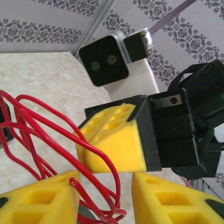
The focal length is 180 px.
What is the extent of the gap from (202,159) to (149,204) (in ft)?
0.715

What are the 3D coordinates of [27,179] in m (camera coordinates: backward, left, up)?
(-0.341, 0.162, -0.130)

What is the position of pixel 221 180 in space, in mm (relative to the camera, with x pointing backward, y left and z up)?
(-728, -431, -268)

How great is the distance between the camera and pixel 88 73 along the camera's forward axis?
0.181 meters

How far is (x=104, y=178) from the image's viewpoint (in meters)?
0.455

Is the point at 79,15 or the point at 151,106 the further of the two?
the point at 79,15

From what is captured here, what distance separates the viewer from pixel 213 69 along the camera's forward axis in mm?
215

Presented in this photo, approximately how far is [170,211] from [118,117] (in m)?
0.083

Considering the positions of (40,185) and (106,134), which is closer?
(40,185)

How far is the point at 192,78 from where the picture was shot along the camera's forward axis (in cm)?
22.8

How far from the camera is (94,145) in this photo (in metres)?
0.109

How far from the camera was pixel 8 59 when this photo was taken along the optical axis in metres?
0.527

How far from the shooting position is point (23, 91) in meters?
0.480

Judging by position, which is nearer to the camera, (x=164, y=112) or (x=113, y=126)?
(x=113, y=126)

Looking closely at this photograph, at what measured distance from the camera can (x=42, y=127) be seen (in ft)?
1.455

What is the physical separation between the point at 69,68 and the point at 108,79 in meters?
0.570

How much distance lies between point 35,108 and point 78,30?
1.407ft

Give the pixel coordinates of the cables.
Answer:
(117, 183)
